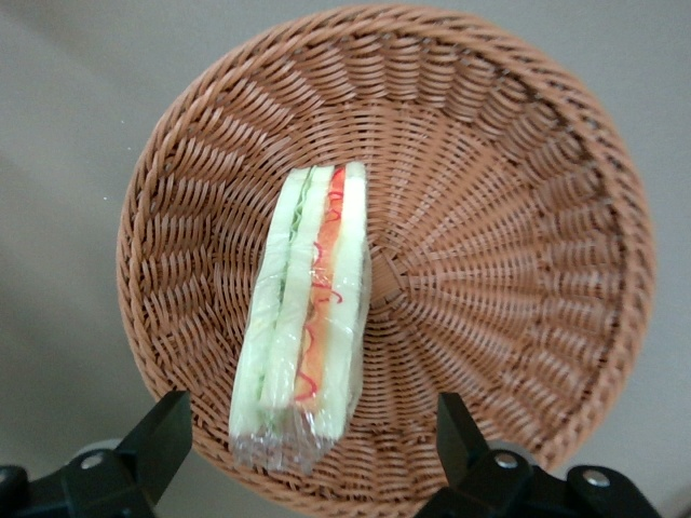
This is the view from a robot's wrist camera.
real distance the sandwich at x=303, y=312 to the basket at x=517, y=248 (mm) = 148
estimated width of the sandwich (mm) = 55
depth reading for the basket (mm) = 260
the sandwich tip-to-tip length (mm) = 149
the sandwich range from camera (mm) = 188
